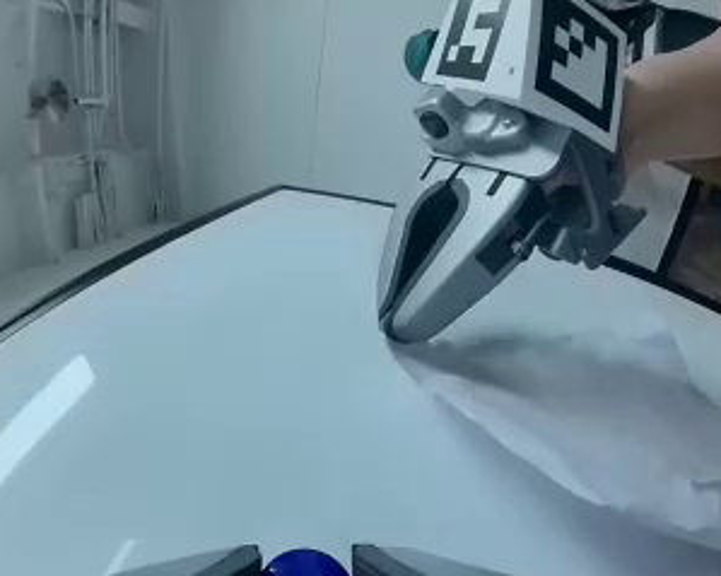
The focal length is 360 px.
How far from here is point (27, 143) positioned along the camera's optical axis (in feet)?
4.071

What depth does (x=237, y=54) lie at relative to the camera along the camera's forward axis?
1.914 m

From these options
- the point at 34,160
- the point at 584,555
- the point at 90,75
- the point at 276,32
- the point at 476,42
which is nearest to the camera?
the point at 584,555

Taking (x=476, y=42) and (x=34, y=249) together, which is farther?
(x=34, y=249)

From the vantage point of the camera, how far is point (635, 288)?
49.1 cm

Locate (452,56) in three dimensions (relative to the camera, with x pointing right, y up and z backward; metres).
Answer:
(0.048, 0.119, -0.179)

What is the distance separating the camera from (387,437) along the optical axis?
15.8 cm

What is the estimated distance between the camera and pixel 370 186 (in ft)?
6.755

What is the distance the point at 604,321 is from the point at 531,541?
301mm

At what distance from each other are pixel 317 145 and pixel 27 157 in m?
1.432

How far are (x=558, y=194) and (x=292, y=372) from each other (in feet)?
0.542

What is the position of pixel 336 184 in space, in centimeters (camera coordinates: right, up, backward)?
(-12.8, 58.9, -208.3)

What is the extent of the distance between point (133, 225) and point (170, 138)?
0.592 m

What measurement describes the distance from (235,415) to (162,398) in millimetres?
37

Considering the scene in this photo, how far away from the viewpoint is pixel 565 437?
0.183 metres

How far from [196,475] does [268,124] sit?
220.8cm

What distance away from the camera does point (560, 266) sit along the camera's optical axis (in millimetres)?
489

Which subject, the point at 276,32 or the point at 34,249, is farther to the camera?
the point at 276,32

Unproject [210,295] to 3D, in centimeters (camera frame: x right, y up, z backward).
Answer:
(-10.5, -0.3, -24.5)

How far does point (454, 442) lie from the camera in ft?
0.537

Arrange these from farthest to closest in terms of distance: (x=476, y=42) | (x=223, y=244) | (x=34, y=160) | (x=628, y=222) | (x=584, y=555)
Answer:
(x=34, y=160) → (x=223, y=244) → (x=628, y=222) → (x=476, y=42) → (x=584, y=555)

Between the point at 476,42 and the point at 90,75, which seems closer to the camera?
the point at 476,42

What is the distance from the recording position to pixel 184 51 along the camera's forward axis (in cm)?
192.9
